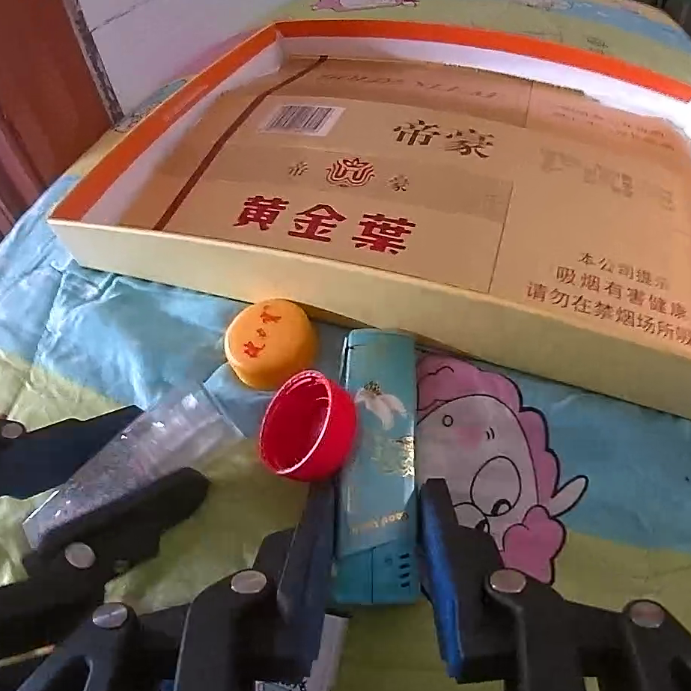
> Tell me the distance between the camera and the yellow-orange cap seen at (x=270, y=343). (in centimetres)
~14.0 centimetres.
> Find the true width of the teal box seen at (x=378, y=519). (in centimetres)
~1.9 centimetres.
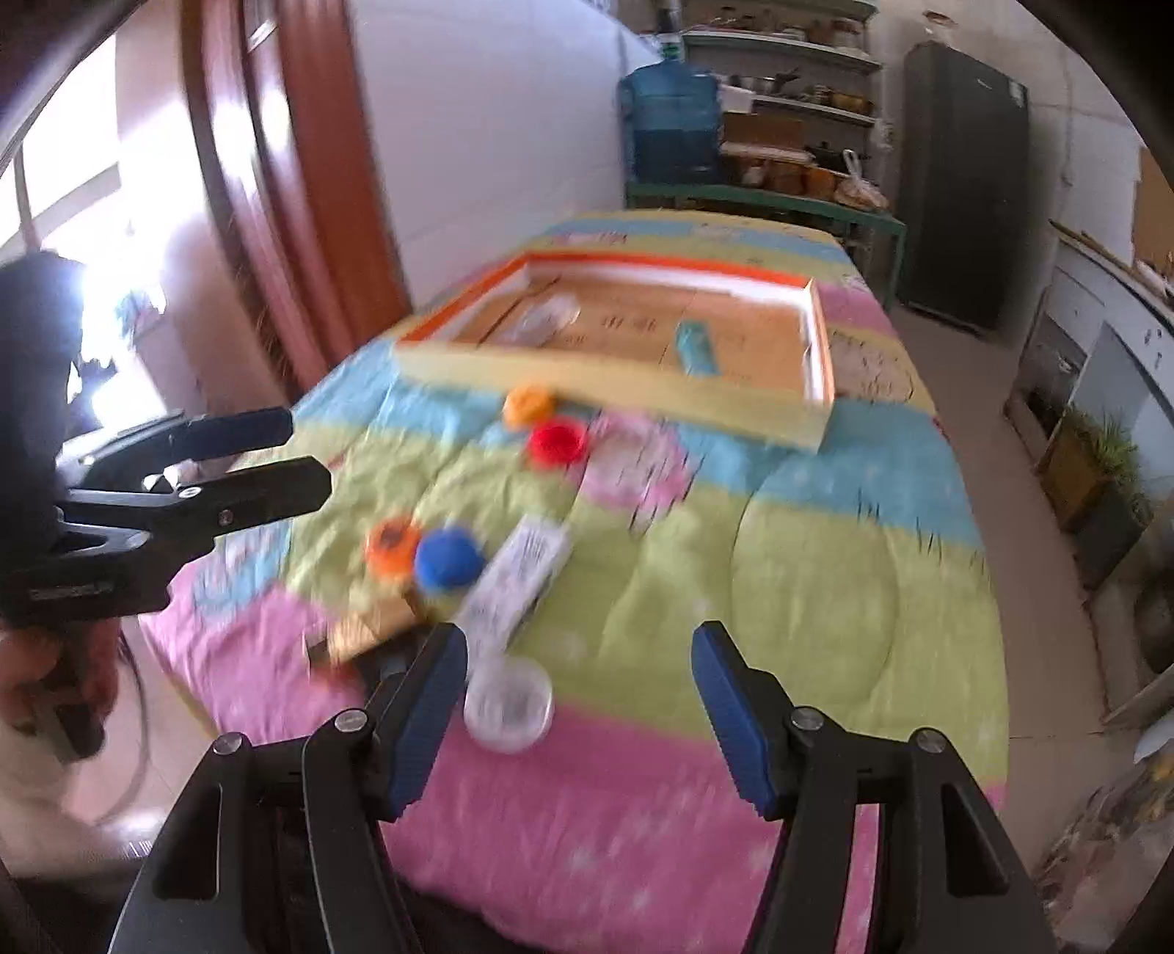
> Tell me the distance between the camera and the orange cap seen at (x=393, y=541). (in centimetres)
~19.7 centimetres.
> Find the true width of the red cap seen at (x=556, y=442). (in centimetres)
~3.1 centimetres.
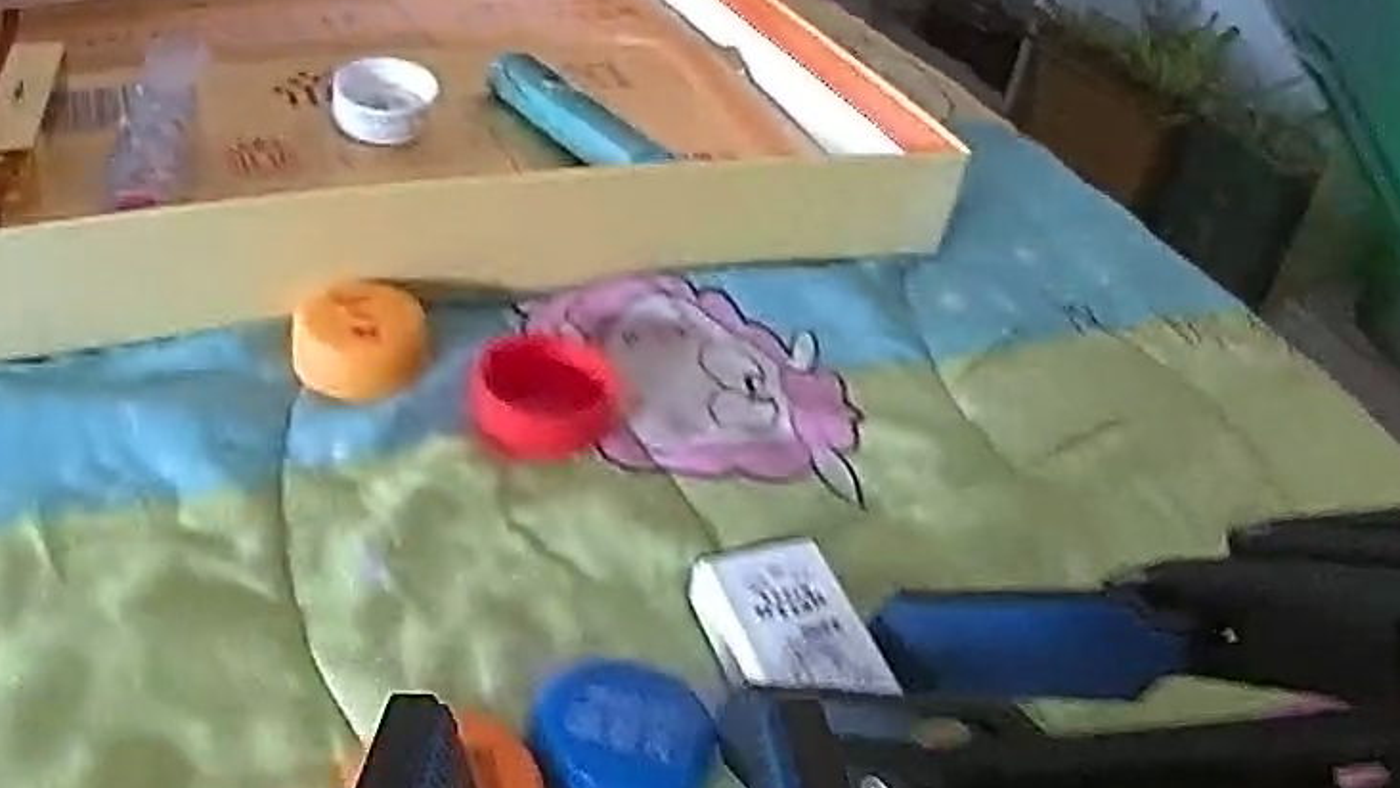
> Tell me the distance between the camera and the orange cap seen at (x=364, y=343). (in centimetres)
~24.3 centimetres.
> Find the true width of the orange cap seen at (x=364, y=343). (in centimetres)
~2.9 centimetres.
